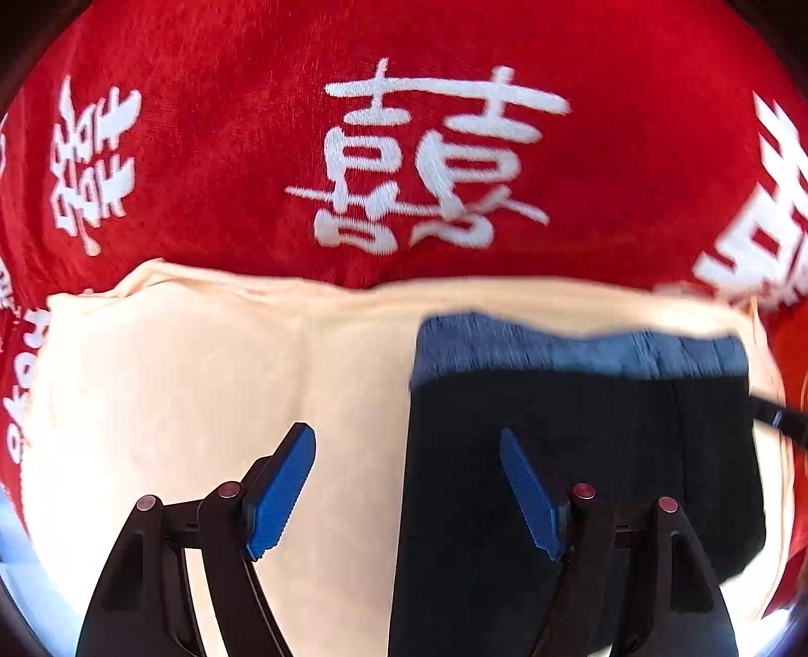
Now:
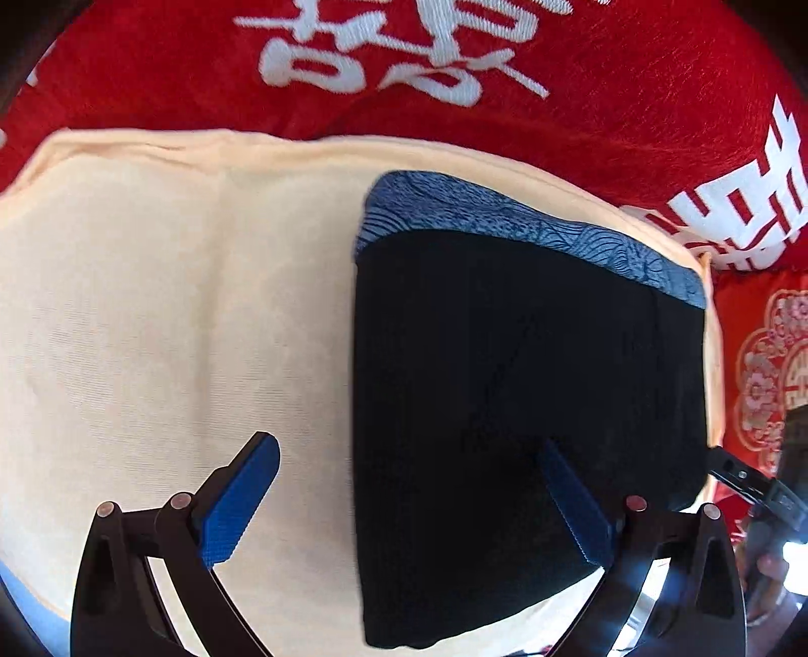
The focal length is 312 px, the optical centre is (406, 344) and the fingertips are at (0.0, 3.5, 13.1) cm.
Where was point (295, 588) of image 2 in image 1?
[343, 647]
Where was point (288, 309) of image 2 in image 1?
[357, 431]
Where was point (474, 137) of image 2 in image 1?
[501, 266]
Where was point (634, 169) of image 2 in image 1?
[647, 254]
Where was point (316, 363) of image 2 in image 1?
[380, 476]
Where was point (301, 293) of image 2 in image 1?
[368, 418]
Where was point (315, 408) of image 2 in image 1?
[378, 513]
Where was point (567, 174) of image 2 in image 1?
[592, 276]
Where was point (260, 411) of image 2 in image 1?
[332, 511]
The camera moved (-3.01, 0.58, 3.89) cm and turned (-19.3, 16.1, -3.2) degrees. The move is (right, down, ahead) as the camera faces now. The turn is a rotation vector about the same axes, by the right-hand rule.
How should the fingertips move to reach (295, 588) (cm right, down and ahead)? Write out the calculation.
In image 1: (343, 647)
Lens distortion: too large to triangulate
Depth by eye: about 14.5 cm
Right of the camera: about -7.1 cm
Down from the camera: about 15.7 cm
From the fingertips = (right, down, depth) - fingertips = (-7.1, 15.7, 14.5) - (0.0, 3.5, 13.1) = (-7.1, 12.2, 1.4) cm
Is that point where the fingertips would close? no
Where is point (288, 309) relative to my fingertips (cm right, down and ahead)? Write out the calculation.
In image 1: (357, 431)
Lens distortion: too large to triangulate
Depth by eye: about 16.4 cm
Right of the camera: about -6.6 cm
Down from the camera: about -2.0 cm
From the fingertips = (right, down, depth) - fingertips = (-6.6, -2.0, 16.4) - (0.0, 3.5, 13.1) = (-6.6, -5.5, 3.3) cm
Is that point where the fingertips would close? no
